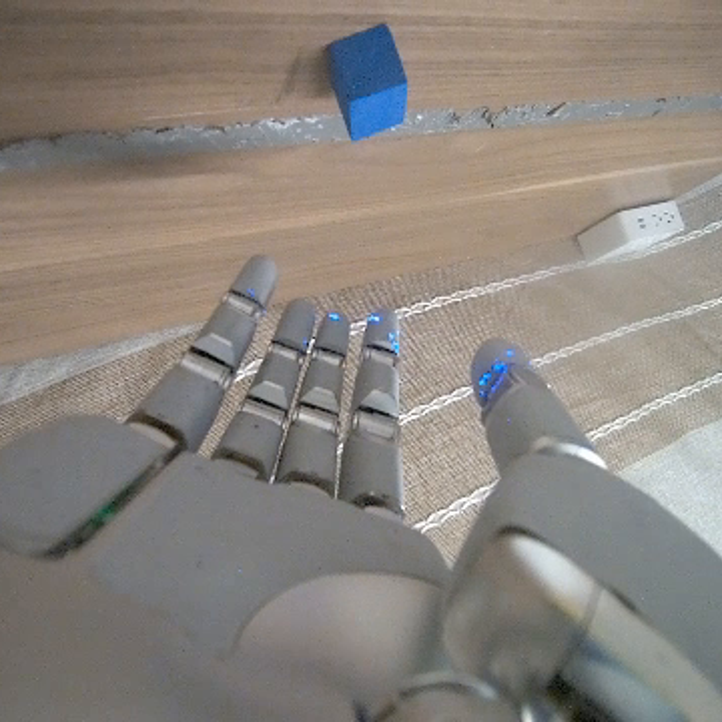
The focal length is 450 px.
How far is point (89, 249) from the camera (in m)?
0.254
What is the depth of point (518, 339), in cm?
55.0
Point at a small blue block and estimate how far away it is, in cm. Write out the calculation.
Position in the image: (368, 73)
Endpoints: (335, 94), (403, 70)
Span in pixels = sqrt((403 - 335)^2 + (94 - 70)^2) = 72 px
True span: about 2.7 cm
Distance from the camera = focal length * true span / span in pixels = 450 * 2.7 / 72 = 16.9 cm
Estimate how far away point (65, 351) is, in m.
0.394
